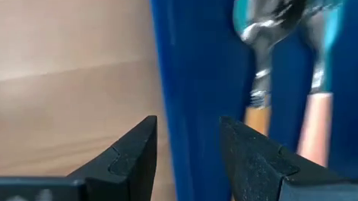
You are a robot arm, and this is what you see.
1. Am I supposed to move up or down in my camera frame to point at the tray located at (x=189, y=60)?
[a] down
[b] up
b
2. tcp to the tray located at (x=189, y=60) along the approach axis, how far
[a] 2 in
[b] 1 in
a
